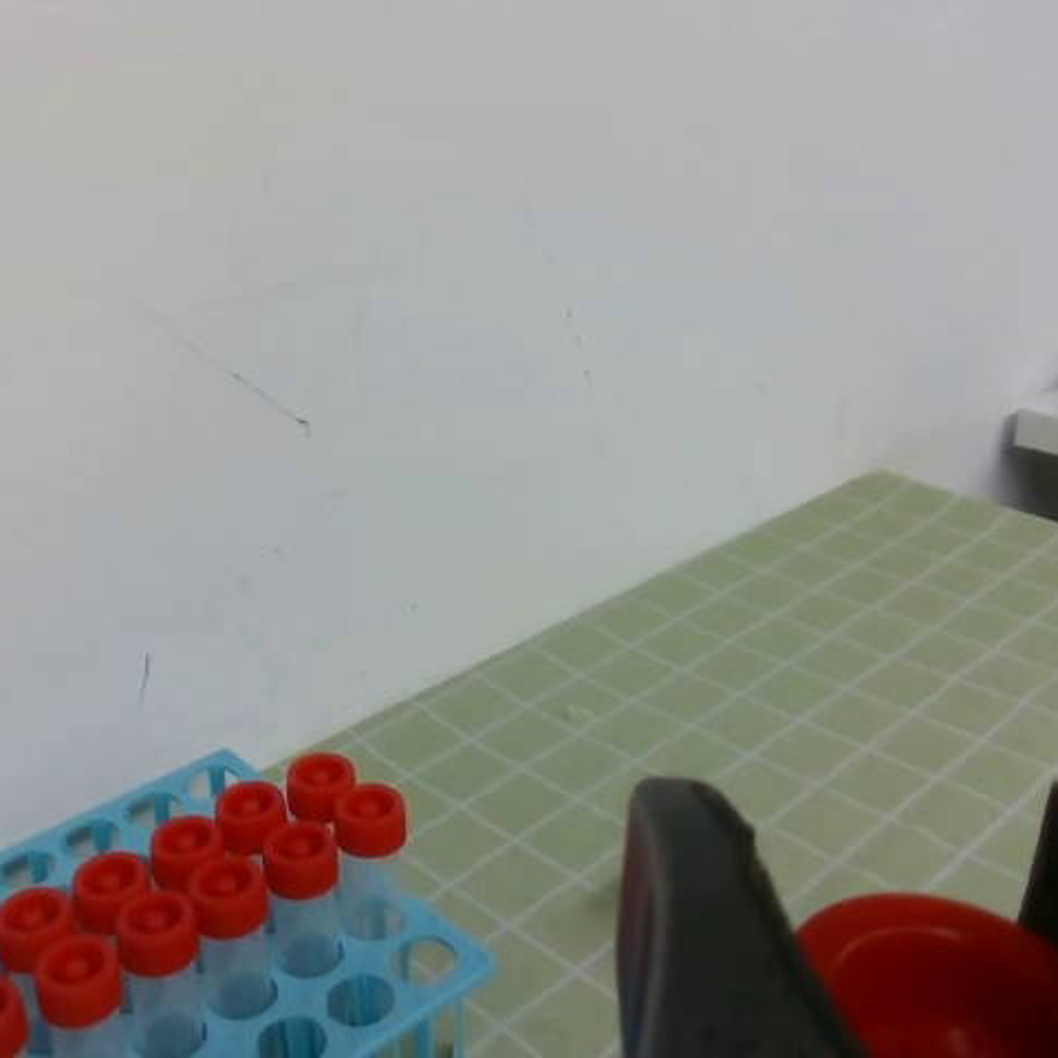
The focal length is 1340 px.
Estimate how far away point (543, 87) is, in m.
0.726
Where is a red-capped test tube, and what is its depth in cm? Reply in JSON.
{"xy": [300, 854], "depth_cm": 52.5}
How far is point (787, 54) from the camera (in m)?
0.861
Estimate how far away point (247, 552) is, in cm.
69.1
